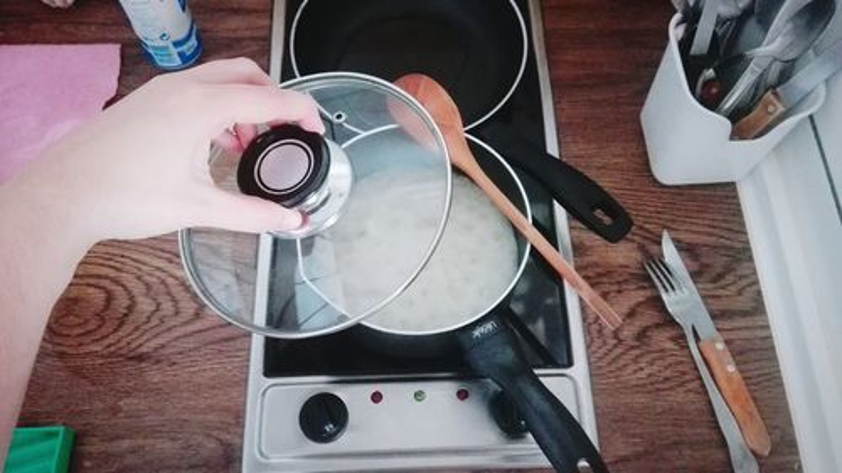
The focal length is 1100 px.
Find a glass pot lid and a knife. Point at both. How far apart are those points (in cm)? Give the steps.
Glass pot lid: pixel (341, 207), depth ≈ 82.6 cm
Knife: pixel (721, 361), depth ≈ 88.3 cm
Difference across the image ≈ 32.6 cm
Depth difference = 88.3 - 82.6 = 5.7 cm
Straight-line distance = √(difference across the image² + depth difference²) = √(32.6² + 5.7²) = 33.1 cm
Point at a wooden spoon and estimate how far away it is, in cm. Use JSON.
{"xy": [495, 196], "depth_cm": 89.5}
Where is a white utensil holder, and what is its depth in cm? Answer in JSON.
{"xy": [701, 128], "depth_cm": 88.1}
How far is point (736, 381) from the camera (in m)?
0.876
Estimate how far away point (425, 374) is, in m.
0.901
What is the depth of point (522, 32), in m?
1.012
